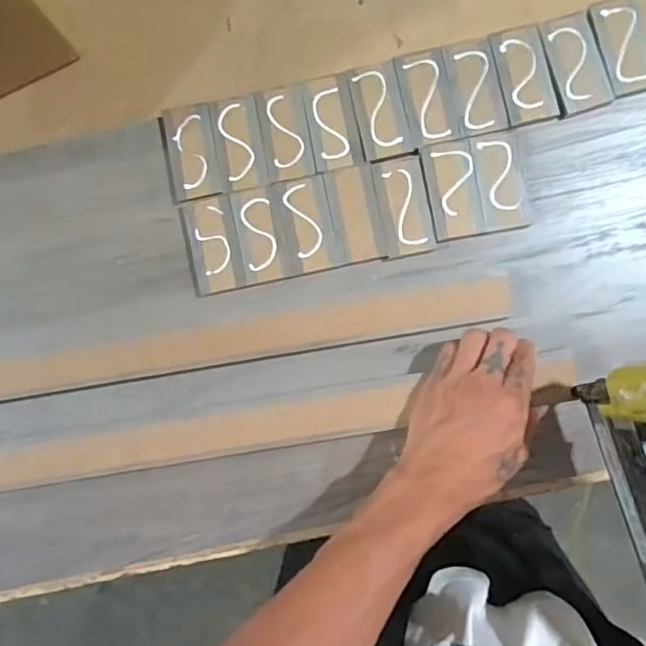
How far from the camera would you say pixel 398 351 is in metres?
0.473

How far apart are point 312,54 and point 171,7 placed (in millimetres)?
134

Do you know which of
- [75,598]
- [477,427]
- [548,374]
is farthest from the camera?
[75,598]

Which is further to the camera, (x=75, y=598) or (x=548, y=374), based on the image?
(x=75, y=598)

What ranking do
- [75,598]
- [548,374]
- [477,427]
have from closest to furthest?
[477,427] → [548,374] → [75,598]

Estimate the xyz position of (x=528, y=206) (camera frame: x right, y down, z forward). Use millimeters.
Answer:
(170, -97, 470)

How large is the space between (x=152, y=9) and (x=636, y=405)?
500mm

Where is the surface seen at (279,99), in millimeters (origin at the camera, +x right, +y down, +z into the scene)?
(-37, -190, 474)

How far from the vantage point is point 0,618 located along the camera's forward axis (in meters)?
1.303

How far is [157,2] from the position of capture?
49.4 cm

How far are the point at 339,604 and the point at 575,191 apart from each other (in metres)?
0.365

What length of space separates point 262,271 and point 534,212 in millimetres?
231

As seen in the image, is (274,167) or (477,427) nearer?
(477,427)

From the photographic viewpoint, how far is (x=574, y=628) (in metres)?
0.431

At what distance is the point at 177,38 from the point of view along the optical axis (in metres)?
0.494

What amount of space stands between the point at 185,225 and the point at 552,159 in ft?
1.023

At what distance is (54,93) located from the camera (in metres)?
0.503

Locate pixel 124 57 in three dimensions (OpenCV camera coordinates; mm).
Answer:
(-178, -239, 495)

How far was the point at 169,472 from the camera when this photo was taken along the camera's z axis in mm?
480

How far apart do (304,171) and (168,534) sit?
32.5 centimetres

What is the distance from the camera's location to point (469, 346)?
424 mm

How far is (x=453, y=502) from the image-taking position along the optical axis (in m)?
0.384

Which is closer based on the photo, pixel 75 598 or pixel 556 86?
pixel 556 86
